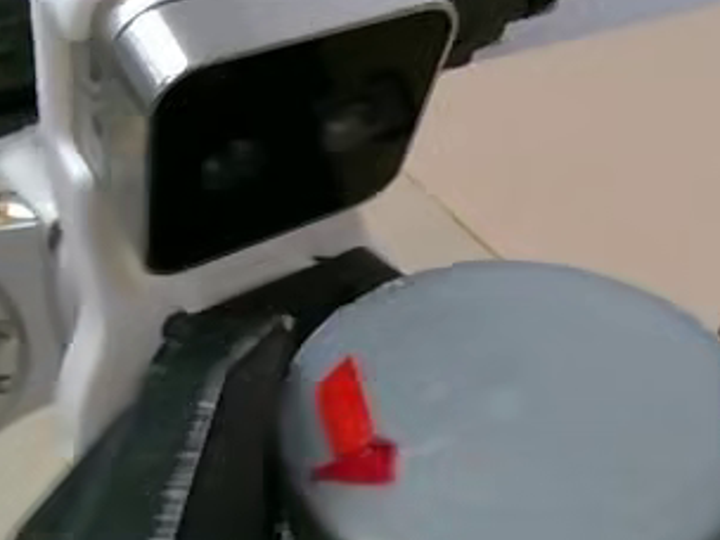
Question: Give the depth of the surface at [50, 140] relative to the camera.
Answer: 13.8 cm

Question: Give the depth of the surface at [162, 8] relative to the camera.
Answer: 10.2 cm

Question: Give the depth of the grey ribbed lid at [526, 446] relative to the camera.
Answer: 8.2 cm

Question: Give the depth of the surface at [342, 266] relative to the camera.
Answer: 15.3 cm

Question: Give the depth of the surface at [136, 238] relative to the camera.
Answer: 12.9 cm

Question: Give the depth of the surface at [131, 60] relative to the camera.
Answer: 10.3 cm

